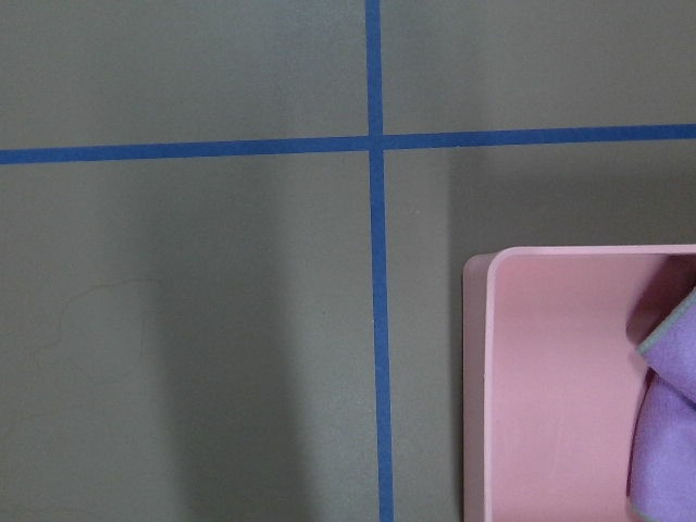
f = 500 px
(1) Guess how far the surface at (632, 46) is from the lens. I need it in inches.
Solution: ~13.4 inches
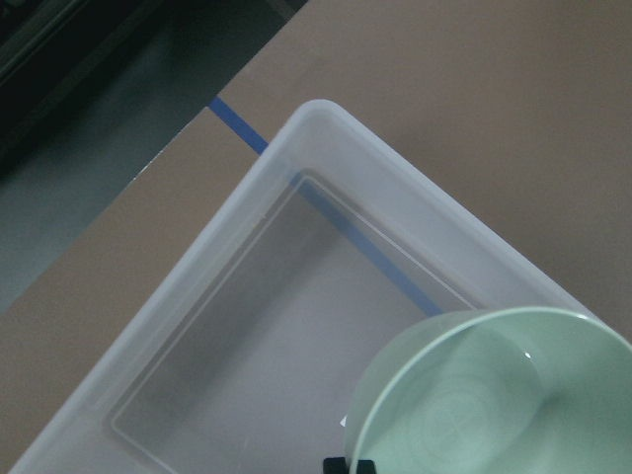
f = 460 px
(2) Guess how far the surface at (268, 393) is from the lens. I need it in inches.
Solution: ~12.0 inches
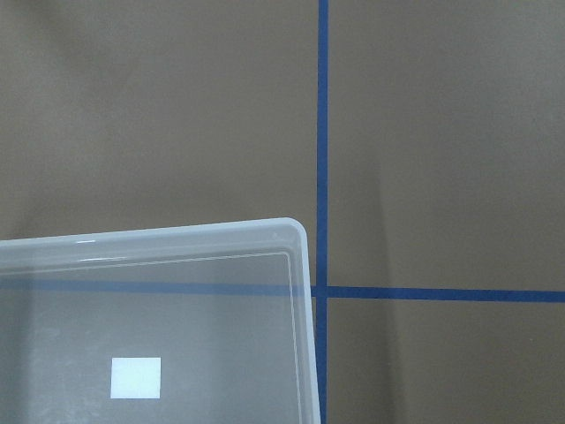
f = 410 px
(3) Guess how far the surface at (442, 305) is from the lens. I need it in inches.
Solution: ~14.3 inches
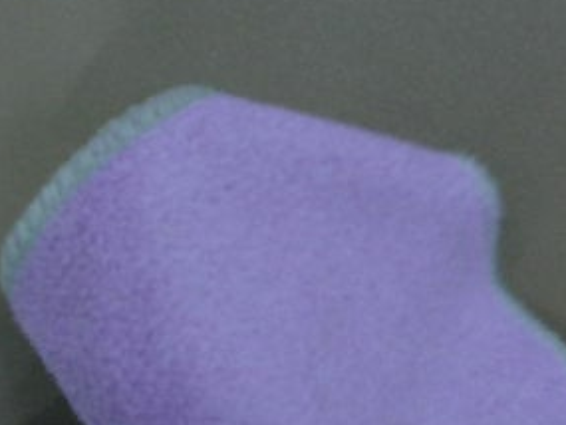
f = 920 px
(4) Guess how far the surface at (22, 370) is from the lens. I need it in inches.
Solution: ~8.4 inches
